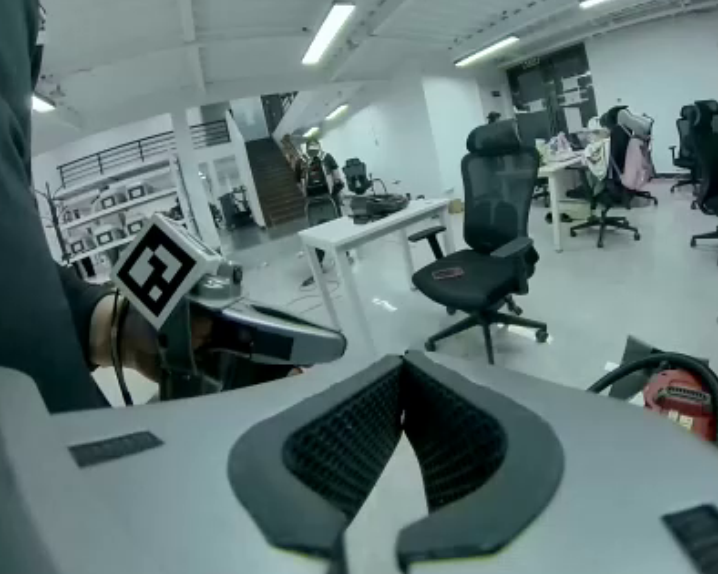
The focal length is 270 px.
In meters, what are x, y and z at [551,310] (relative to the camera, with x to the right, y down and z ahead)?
(1.179, 0.202, 1.496)

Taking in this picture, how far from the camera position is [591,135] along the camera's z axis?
2.59 meters

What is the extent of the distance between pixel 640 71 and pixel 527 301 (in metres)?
4.73

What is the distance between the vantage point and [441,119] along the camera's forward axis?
3.92m

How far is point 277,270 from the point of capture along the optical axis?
381.7cm

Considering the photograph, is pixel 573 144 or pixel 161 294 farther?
pixel 573 144

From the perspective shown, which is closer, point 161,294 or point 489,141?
point 161,294

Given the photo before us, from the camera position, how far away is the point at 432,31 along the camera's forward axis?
276.0 cm

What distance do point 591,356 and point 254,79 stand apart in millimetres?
4995

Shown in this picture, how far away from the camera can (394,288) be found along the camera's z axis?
8.015 feet

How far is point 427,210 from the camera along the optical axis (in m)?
1.55

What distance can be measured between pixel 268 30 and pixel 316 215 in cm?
224.8

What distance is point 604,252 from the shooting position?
5.818ft

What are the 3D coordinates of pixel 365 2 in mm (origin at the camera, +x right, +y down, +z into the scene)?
(-59, -2976, 1967)

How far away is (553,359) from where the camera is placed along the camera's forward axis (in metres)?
1.20

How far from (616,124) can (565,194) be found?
83.0 centimetres

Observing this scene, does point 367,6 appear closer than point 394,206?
No
